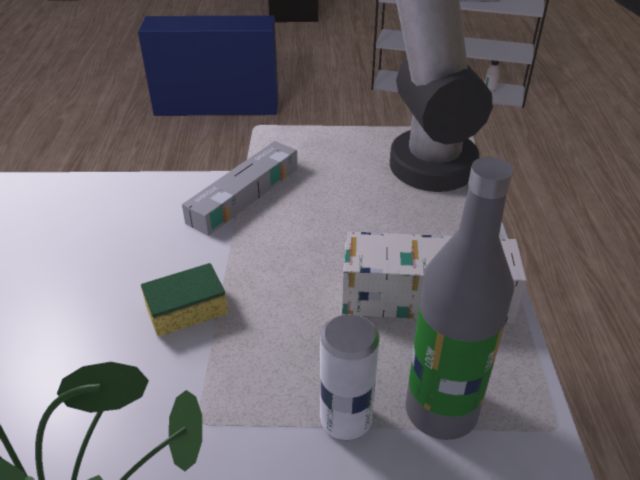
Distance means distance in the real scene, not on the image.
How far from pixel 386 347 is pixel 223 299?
197 mm

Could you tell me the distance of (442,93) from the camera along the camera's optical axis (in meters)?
0.856

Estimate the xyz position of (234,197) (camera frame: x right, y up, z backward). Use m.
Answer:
(-0.119, 0.059, -0.894)

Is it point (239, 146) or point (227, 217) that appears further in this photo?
point (239, 146)

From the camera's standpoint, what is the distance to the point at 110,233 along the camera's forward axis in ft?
2.907

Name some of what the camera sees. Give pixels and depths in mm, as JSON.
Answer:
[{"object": "sponge", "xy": [184, 299], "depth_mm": 737}, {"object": "can", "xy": [348, 375], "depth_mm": 571}]

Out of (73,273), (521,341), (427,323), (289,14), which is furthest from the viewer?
(289,14)

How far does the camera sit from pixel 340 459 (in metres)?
0.628

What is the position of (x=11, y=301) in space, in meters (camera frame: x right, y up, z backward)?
(-0.378, -0.075, -0.789)

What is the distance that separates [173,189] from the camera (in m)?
0.963

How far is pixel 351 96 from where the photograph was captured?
2677 millimetres

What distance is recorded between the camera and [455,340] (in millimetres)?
548

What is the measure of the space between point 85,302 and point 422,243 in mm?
415

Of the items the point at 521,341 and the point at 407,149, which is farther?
the point at 407,149

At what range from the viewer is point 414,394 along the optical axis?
2.072 ft

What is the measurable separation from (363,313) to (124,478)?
373 millimetres

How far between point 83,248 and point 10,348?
0.574 ft

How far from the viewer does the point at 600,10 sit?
338.1 cm
